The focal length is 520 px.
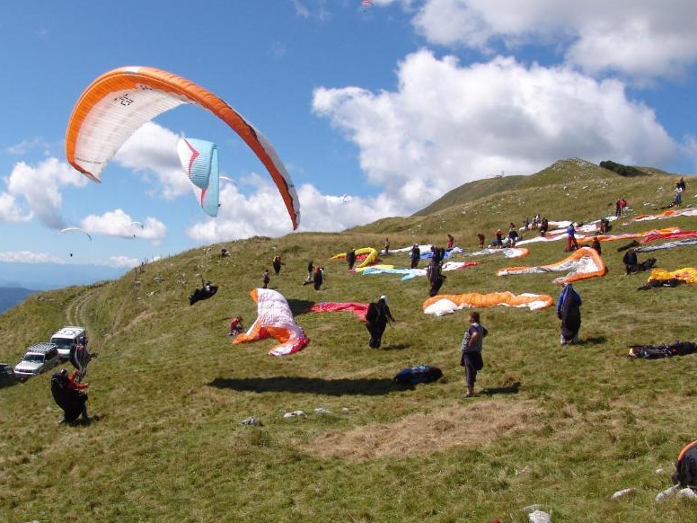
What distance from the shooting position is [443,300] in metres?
23.8

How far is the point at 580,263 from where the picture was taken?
26910 mm

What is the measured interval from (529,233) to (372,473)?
40.5 m

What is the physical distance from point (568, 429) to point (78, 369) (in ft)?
54.2

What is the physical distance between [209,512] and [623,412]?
8.06 meters

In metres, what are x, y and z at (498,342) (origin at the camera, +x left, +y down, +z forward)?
(-4.98, 2.75, 17.80)

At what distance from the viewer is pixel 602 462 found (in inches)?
332

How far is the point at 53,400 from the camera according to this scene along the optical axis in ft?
60.0

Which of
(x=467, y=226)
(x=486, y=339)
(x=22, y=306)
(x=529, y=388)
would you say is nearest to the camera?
(x=529, y=388)

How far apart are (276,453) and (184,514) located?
2498 millimetres

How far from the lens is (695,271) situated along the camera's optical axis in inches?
866

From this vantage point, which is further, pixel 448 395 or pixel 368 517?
pixel 448 395

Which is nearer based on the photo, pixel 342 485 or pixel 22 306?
pixel 342 485

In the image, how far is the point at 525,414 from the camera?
1106 centimetres

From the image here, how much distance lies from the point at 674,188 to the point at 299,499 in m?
56.2

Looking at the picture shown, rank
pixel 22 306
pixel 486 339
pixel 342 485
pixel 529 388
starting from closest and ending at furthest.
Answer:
1. pixel 342 485
2. pixel 529 388
3. pixel 486 339
4. pixel 22 306

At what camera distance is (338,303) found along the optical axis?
2767 cm

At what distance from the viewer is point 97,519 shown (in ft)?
29.5

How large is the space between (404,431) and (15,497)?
8.35m

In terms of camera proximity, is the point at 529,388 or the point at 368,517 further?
the point at 529,388

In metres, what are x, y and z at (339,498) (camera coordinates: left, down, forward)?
(0.17, 4.05, 8.76)

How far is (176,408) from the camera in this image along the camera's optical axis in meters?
15.4

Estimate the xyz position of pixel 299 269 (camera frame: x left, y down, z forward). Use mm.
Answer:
(4153, 674, 43158)
